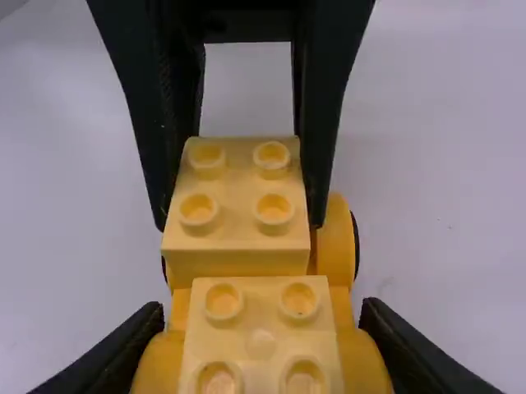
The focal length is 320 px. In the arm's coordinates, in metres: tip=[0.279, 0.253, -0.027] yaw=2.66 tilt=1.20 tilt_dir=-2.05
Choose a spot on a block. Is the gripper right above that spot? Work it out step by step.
Block: at (238, 222)
Going straight down, the gripper lands at: (266, 318)
Offset right in the image ≈ -0.006 m
Offset up in the image ≈ 0.008 m
Image right, in the arm's axes = (cos(yaw), sin(yaw)) = (cos(2.66), sin(2.66)) = (-0.886, 0.463)
Image up, in the arm's axes = (-sin(yaw), cos(yaw)) = (-0.463, -0.886)
Move = offset right × image right + offset up × image up = -0.006 × (-0.886, 0.463) + 0.008 × (-0.463, -0.886) = (0.002, -0.010) m
New position = tip + move = (0.279, 0.253) + (0.002, -0.010) = (0.281, 0.243) m
Distance to move = √(0.002² + (-0.010)²) = 0.010 m
Lined up (within 0.02 m)? 0.010 < 0.02, so yes
